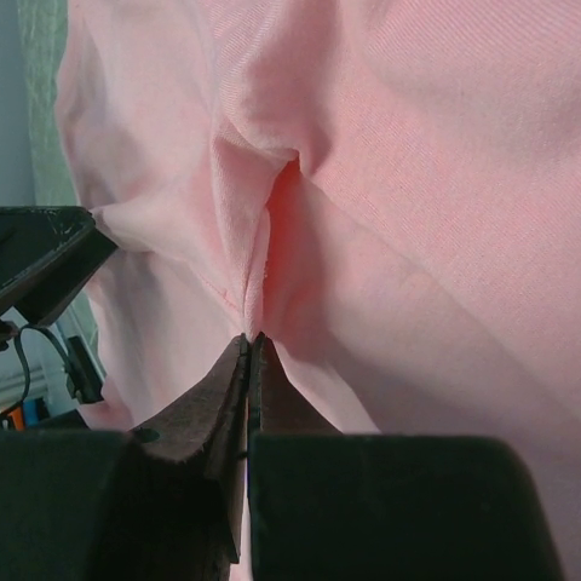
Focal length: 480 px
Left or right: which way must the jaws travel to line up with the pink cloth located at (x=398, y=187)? Right
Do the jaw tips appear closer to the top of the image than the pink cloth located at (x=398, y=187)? No
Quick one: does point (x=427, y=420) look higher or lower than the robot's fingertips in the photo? Lower
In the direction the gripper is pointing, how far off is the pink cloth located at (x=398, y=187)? About 7 millimeters
